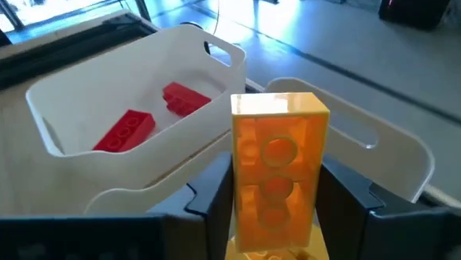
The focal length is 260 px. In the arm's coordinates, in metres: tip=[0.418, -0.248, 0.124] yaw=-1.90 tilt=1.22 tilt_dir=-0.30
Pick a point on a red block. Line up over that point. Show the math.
Red block: pixel (186, 101)
Going straight down, the gripper lands at: (272, 162)
Gap right in the image ≈ -0.088 m
Gap up in the image ≈ 0.162 m
Image right, in the arm's axes = (cos(yaw), sin(yaw)) = (cos(-1.90), sin(-1.90)) = (-0.323, -0.946)
Image up, in the arm's axes = (-sin(yaw), cos(yaw)) = (0.946, -0.323)
Move = gap right · image right + gap up · image up = -0.088 · (-0.323, -0.946) + 0.162 · (0.946, -0.323) = (0.182, 0.031) m
Goal = tip + move = (0.418, -0.248) + (0.182, 0.031) = (0.600, -0.217) m
Distance to move = √(0.182² + 0.031²) = 0.185 m
Already lined up (within 0.02 m)? 0.185 ≥ 0.02, so no
